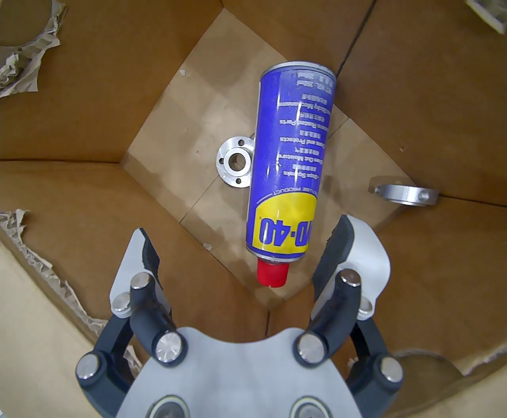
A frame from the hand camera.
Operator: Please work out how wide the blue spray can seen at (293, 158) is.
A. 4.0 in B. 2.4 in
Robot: B
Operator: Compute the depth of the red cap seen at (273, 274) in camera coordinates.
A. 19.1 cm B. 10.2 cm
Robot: A
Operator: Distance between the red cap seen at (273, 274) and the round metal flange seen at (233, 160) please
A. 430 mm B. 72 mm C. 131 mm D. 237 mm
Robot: C
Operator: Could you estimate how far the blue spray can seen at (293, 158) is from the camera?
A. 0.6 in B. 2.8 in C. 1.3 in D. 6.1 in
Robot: D
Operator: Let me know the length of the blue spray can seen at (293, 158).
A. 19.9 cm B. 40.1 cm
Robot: A
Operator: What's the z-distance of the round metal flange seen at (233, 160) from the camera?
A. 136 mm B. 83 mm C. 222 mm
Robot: C
